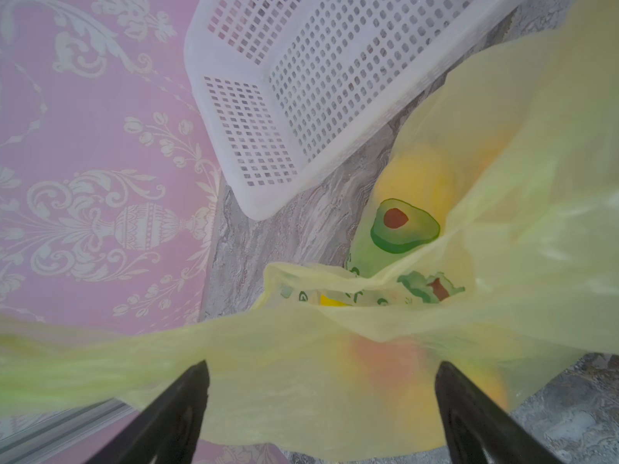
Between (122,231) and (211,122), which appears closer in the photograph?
(211,122)

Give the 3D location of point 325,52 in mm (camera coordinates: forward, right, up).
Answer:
(328, 21, 215)

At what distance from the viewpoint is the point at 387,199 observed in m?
0.22

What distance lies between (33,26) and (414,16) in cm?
40.5

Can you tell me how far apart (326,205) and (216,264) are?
0.931 ft

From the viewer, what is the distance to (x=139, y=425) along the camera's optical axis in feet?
0.23

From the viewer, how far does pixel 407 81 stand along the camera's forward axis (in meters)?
0.18

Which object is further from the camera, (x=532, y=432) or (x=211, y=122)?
(x=211, y=122)

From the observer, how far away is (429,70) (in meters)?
0.17

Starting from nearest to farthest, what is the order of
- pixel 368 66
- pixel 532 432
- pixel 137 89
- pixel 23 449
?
pixel 532 432 < pixel 368 66 < pixel 137 89 < pixel 23 449

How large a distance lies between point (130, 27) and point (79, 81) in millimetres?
92

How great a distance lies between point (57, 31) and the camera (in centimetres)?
30.3

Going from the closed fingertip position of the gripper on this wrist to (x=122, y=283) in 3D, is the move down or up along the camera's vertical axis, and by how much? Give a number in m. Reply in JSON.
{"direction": "down", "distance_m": 0.032}

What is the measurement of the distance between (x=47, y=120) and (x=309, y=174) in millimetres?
333

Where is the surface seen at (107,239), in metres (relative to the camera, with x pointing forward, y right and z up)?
(0.419, -0.311, -0.010)

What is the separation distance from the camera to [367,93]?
298mm

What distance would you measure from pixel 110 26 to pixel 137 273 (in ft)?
1.12

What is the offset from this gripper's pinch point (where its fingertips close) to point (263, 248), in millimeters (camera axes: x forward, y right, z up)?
(343, -79, 24)

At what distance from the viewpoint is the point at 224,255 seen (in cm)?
50.6

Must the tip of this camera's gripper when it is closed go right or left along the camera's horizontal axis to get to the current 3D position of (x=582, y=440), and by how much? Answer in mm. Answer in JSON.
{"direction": "right", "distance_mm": 225}

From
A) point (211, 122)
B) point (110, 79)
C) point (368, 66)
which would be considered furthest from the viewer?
point (110, 79)

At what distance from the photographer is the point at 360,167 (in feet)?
1.04

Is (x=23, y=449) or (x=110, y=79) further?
(x=23, y=449)

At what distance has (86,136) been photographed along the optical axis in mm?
355

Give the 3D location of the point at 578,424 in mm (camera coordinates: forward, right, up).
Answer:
(211, 227, -152)

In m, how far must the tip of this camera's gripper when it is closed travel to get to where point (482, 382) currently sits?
0.18

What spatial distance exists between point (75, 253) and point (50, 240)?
3.4 centimetres
